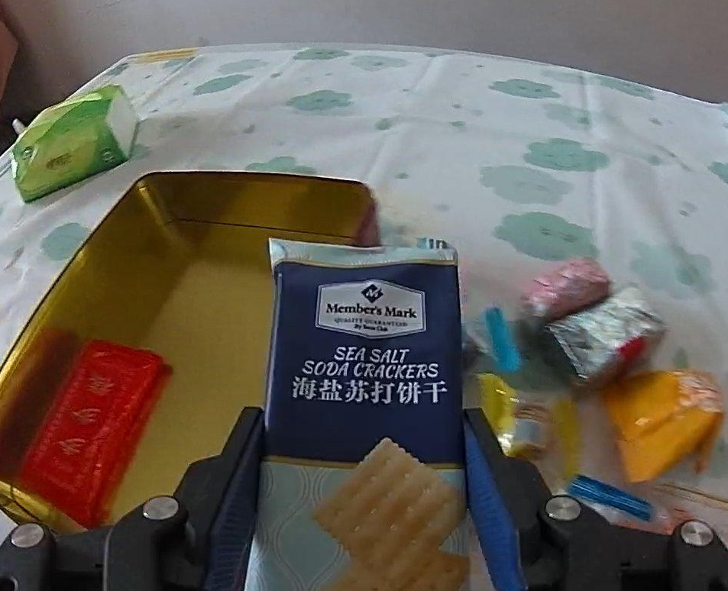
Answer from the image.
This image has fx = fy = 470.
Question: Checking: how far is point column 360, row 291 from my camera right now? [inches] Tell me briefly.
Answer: Relative to the camera, point column 360, row 291 sits at a depth of 5.1 inches.

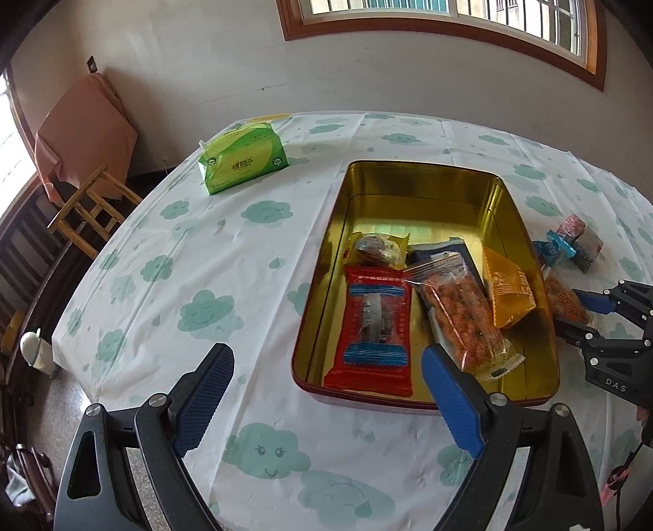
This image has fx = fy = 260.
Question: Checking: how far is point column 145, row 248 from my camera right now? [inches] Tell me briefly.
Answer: Relative to the camera, point column 145, row 248 sits at a depth of 12.6 inches.

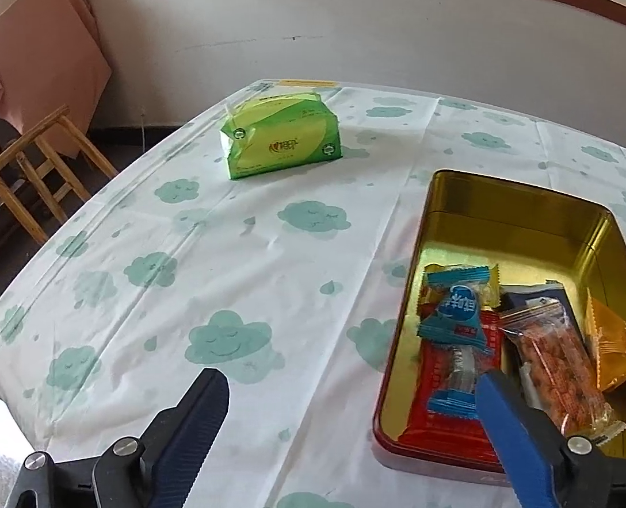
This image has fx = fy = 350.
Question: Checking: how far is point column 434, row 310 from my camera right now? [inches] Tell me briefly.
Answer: Relative to the camera, point column 434, row 310 sits at a depth of 8.3 inches.

